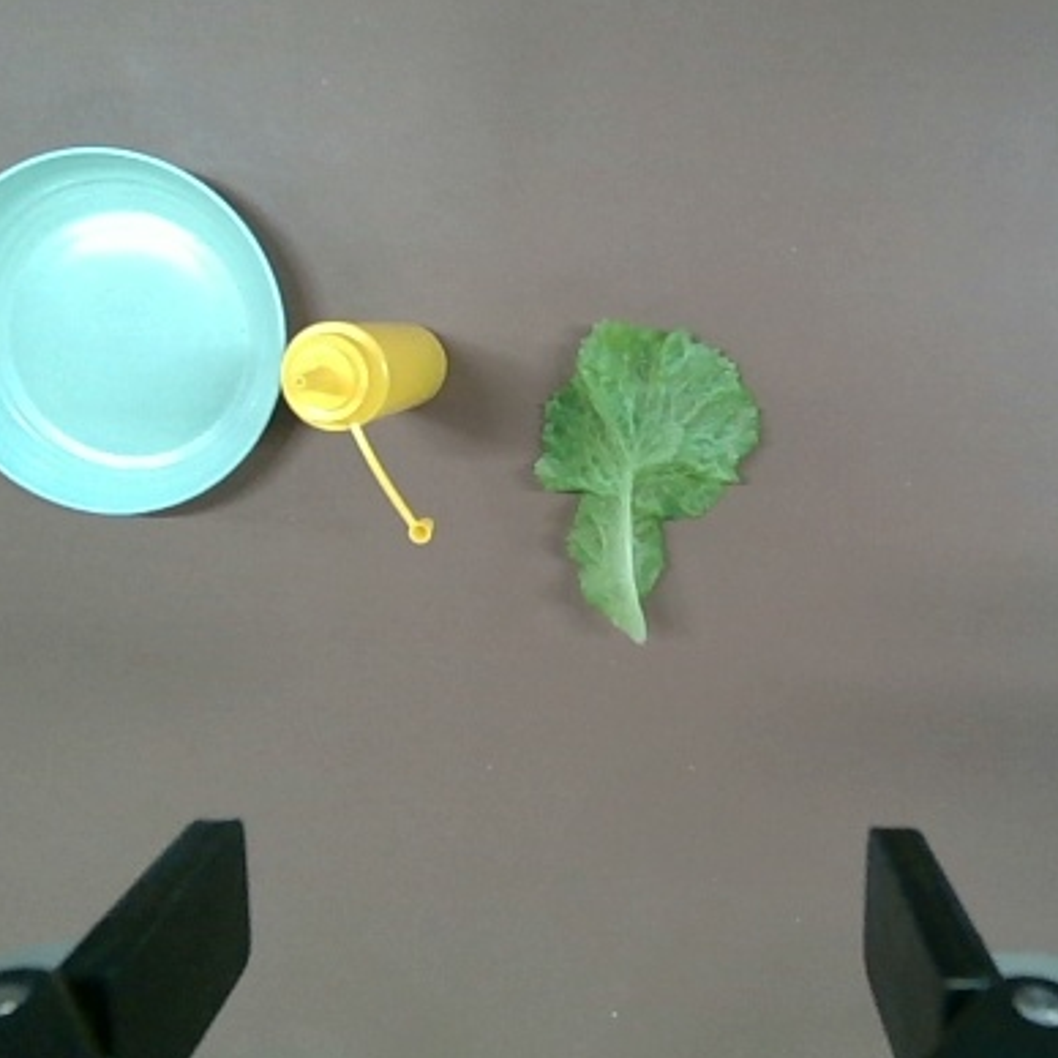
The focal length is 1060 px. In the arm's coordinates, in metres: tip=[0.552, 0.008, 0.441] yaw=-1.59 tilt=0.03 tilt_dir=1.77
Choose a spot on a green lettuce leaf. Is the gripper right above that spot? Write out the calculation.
Green lettuce leaf: pixel (644, 451)
Where the gripper would land: (629, 484)
Error right in the picture ≈ 0.009 m
Error up in the picture ≈ 0.017 m
Picture right, in the arm's axes = (cos(yaw), sin(yaw)) = (cos(-1.59), sin(-1.59)) = (-0.019, -1.000)
Picture up, in the arm's axes = (-sin(yaw), cos(yaw)) = (1.000, -0.019)
Move = error right * picture right + error up * picture up = 0.009 * (-0.019, -1.000) + 0.017 * (1.000, -0.019) = (0.017, -0.009) m
Goal = tip + move = (0.552, 0.008) + (0.017, -0.009) = (0.569, -0.001) m
Distance to move = sqrt(0.017^2 + (-0.009)^2) = 0.019 m
Lined up (within 0.02 m)? 0.019 < 0.02, so yes
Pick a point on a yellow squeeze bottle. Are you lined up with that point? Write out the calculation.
Yellow squeeze bottle: pixel (364, 374)
Where the gripper would land: (629, 484)
Error right in the picture ≈ -0.109 m
Error up in the picture ≈ 0.065 m
Picture right, in the arm's axes = (cos(yaw), sin(yaw)) = (cos(-1.59), sin(-1.59)) = (-0.019, -1.000)
Picture up, in the arm's axes = (-sin(yaw), cos(yaw)) = (1.000, -0.019)
Move = error right * picture right + error up * picture up = -0.109 * (-0.019, -1.000) + 0.065 * (1.000, -0.019) = (0.067, 0.108) m
Goal = tip + move = (0.552, 0.008) + (0.067, 0.108) = (0.619, 0.116) m
Distance to move = sqrt(0.067^2 + 0.108^2) = 0.127 m
Lined up (within 0.02 m)? 0.127 >= 0.02, so no
